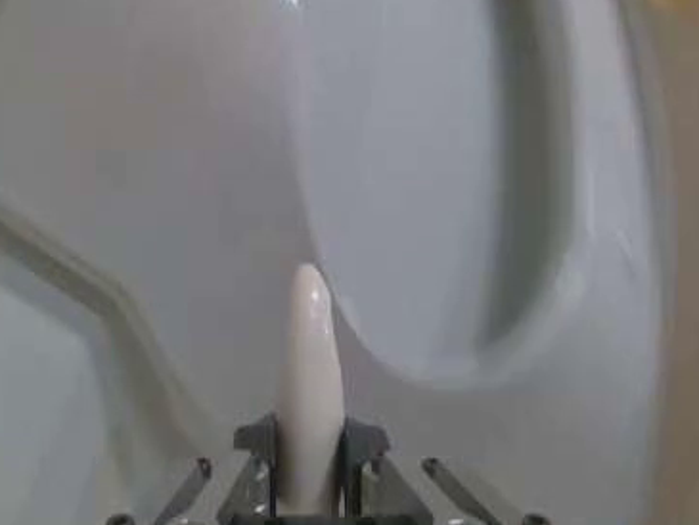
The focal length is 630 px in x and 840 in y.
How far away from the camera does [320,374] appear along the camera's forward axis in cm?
17.6

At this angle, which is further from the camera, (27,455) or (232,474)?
(27,455)

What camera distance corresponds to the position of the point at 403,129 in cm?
36.8

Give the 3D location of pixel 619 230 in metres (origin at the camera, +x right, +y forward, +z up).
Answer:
(0.152, 0.372, 0.014)

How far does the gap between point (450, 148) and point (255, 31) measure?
0.19 meters

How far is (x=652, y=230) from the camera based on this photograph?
0.41m

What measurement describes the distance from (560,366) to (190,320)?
18.7 centimetres

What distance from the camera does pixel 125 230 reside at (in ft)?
0.73

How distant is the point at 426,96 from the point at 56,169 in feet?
0.77

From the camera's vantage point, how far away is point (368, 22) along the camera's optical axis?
356 millimetres

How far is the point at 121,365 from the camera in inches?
9.53

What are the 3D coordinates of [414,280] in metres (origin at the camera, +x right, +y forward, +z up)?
(0.036, 0.365, -0.008)

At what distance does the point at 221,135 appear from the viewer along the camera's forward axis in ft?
0.75

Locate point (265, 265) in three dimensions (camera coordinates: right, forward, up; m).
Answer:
(-0.035, 0.247, -0.001)

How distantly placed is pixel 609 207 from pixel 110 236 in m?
0.28

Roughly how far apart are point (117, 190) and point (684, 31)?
2.792 feet

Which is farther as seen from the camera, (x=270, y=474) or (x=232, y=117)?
(x=232, y=117)

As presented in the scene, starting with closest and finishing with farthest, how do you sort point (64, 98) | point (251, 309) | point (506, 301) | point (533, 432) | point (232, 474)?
point (232, 474) → point (64, 98) → point (251, 309) → point (533, 432) → point (506, 301)

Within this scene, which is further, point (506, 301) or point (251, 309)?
point (506, 301)

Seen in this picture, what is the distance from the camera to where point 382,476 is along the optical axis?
0.16 meters

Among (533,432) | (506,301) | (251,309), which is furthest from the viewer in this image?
(506,301)

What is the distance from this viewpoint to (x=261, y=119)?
0.771ft

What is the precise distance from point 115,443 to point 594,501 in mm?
240
